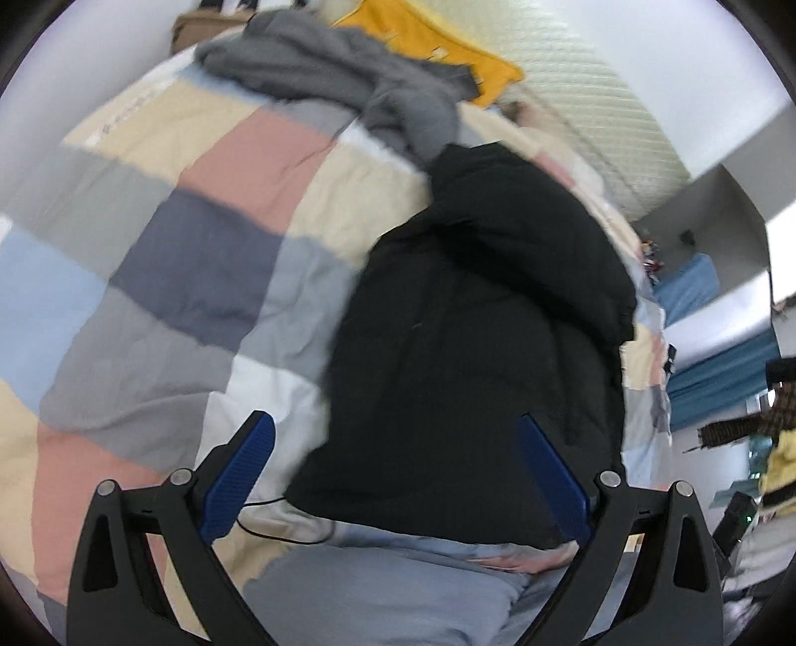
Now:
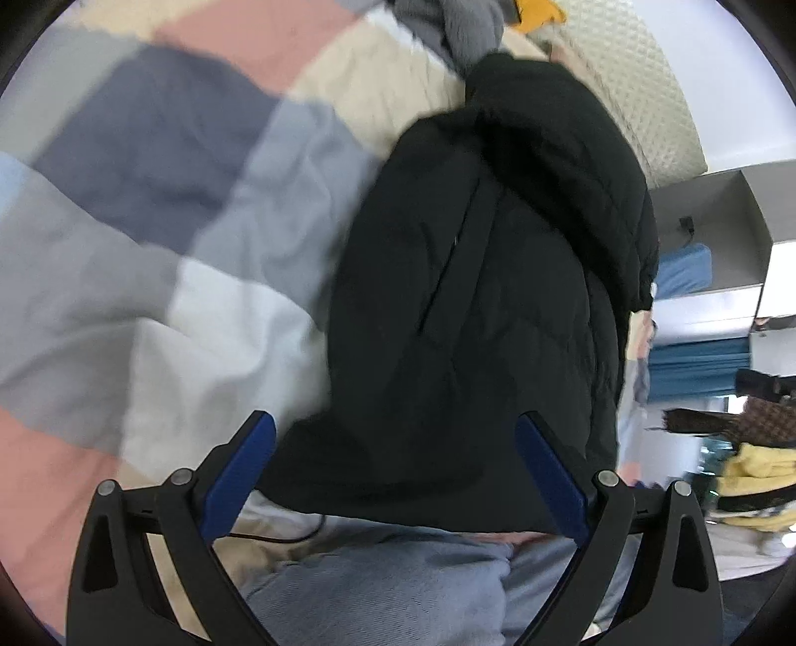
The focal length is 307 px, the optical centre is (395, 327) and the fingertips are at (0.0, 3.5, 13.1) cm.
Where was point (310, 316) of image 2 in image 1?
[318, 388]
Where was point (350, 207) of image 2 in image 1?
[339, 313]
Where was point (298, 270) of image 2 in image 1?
[308, 360]
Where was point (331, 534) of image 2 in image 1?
[340, 540]
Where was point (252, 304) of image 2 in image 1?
[279, 382]
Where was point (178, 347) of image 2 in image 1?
[234, 408]
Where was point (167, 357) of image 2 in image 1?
[228, 415]
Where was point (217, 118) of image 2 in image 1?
[242, 257]
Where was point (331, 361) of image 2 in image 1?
[331, 414]
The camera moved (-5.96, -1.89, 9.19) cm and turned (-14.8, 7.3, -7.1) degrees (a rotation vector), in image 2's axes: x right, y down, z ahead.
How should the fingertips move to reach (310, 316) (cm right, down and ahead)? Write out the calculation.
Same point in image 1: (318, 388)
Lens distortion: too large to triangulate
Estimated depth ≈ 18.1 cm
Right of the camera = (x - centre x) · depth / focal length = (310 - 395) · 18.1 / 307 = -5.0 cm
Down from the camera = (y - centre y) · depth / focal length = (316 - 327) · 18.1 / 307 = -0.6 cm
From the fingertips = (right, down, depth) - fingertips = (-5.0, -0.6, 18.1) - (0.0, 3.5, 13.1) = (-5.0, -4.1, 5.0) cm
Between the fingers? no
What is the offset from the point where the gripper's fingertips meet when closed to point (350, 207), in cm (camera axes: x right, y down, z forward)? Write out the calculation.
Same point in image 1: (339, 313)
Lens distortion: small
Without the rotation = (339, 313) rotated by (14.8, -7.3, 7.1) degrees = (301, 219)
Shift in x = 301 - 350 = -49 px
Pixels from centre = 301 - 395 = -94 px
Depth = (focal length · move right - pixels from centre · move ahead) / shift = (307 · (-5.96) - (-94) · 9.19) / (-49) = (-1829.72 - (-863.86)) / (-49) = -965.86 / (-49) = 19.7 cm
Right of the camera ≈ -3.1 cm
Down from the camera ≈ -8.2 cm
From the fingertips = (right, down, depth) - fingertips = (-3.1, -8.2, 19.7) - (0.0, 3.5, 13.1) = (-3.1, -11.7, 6.6) cm
Between the fingers? no
